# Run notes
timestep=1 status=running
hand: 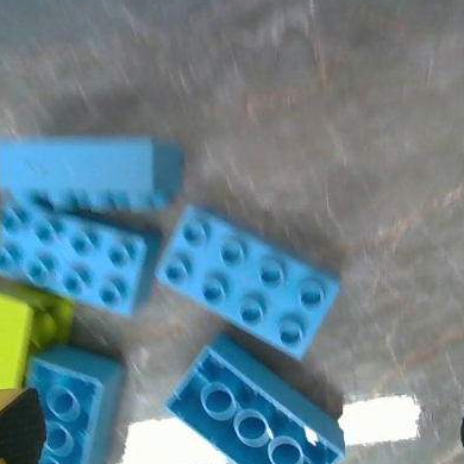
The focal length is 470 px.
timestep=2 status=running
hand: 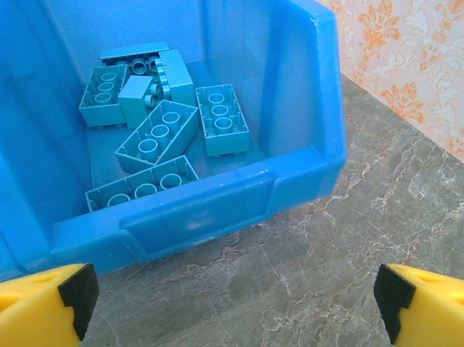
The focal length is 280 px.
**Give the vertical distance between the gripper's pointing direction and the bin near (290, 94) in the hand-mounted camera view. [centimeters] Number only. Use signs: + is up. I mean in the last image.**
4.1

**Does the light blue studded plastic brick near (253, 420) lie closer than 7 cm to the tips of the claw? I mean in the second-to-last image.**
nope

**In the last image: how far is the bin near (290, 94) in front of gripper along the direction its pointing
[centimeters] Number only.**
9.5

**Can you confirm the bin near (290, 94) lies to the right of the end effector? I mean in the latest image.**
yep

